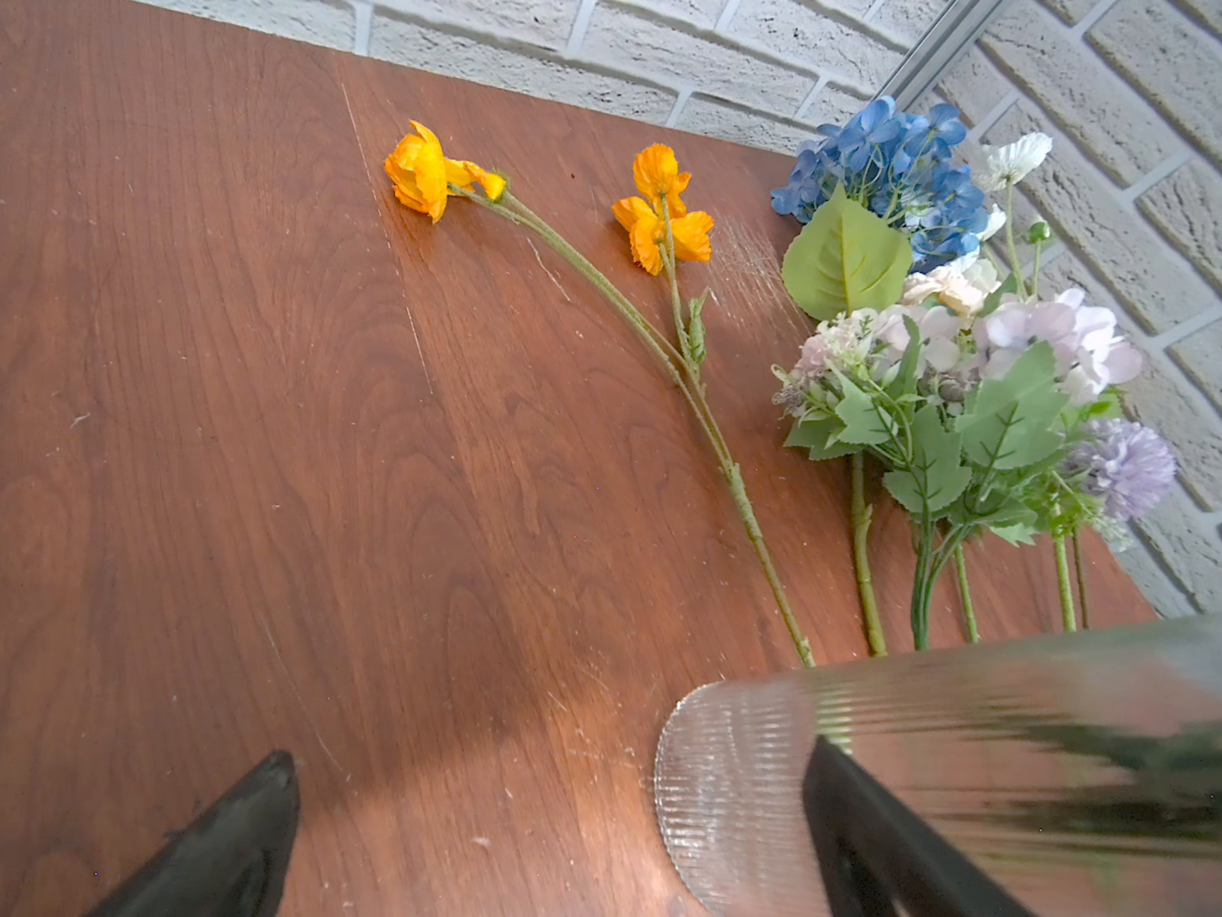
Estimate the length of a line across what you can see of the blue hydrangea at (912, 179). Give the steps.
Actual span ≈ 16.2 cm
Opposite edges: (816, 138), (988, 211)
Span in the image = √((988 − 816)² + (211 − 138)²) = 187 px
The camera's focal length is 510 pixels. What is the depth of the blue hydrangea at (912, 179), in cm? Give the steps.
Depth = focal length × actual span / span in the image = 510 × 16.2 / 187 = 44.2 cm
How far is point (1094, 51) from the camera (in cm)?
47.0
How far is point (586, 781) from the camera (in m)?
0.207
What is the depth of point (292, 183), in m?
0.288
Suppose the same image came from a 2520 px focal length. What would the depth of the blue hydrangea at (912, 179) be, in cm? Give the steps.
Depth = focal length × actual span / span in the image = 2520 × 16.2 / 187 = 218.3 cm
